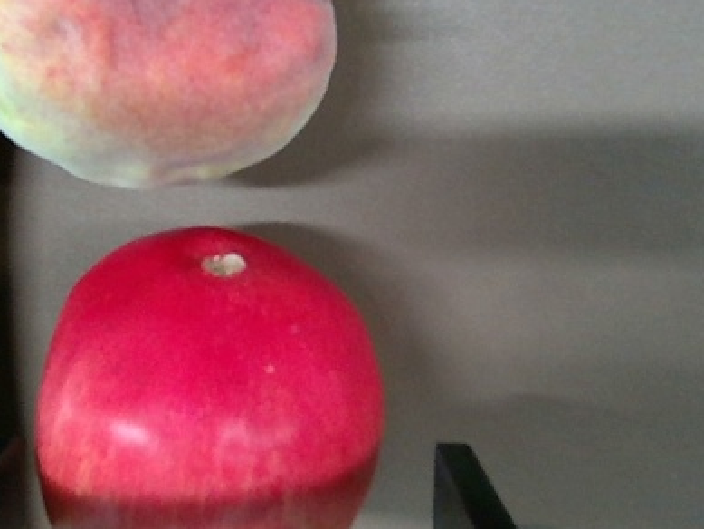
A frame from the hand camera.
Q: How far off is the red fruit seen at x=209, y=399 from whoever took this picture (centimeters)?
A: Roughly 12.0 centimeters.
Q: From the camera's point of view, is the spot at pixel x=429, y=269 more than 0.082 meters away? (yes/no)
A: yes
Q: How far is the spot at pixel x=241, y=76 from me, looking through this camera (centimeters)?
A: Around 11.5 centimeters.
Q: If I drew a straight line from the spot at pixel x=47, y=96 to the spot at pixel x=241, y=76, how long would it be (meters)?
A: Around 0.032 meters, point to point.
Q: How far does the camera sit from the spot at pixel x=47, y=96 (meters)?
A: The camera is 0.106 meters from the spot at pixel x=47, y=96.
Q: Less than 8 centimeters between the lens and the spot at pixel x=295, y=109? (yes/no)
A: no
